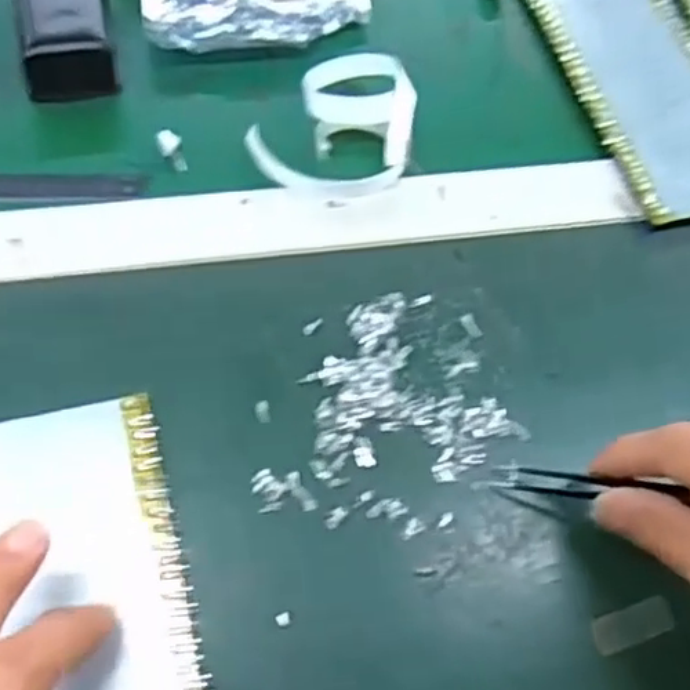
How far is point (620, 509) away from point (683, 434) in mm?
43

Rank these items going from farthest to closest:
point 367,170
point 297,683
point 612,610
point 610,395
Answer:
point 367,170
point 610,395
point 612,610
point 297,683

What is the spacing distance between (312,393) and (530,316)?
0.372 ft

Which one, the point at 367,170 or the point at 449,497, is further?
the point at 367,170

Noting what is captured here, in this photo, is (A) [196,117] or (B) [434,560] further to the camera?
(A) [196,117]

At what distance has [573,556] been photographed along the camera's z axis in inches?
14.39

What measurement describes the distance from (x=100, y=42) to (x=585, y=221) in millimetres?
265

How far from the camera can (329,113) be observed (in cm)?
45.9

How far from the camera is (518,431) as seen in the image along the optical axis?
0.383 meters

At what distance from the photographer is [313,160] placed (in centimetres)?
44.8

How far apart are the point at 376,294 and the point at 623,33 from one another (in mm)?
234

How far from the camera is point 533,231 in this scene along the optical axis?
0.440 meters

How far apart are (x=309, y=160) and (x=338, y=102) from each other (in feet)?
0.130

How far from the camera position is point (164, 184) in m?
0.438

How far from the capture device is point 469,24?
521 millimetres

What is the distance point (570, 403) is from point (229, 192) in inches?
7.66

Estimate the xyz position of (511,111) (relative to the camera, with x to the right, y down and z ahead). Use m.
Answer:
(0.092, -0.129, 0.489)

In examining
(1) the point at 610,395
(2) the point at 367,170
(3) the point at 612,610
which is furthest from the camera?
(2) the point at 367,170

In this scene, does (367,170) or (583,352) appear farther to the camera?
(367,170)

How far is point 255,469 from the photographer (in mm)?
364

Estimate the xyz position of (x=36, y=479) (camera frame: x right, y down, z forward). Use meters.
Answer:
(-0.126, 0.055, 0.347)

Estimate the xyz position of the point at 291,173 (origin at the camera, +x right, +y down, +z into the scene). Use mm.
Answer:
(-27, -87, 444)

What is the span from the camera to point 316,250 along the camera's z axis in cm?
42.5
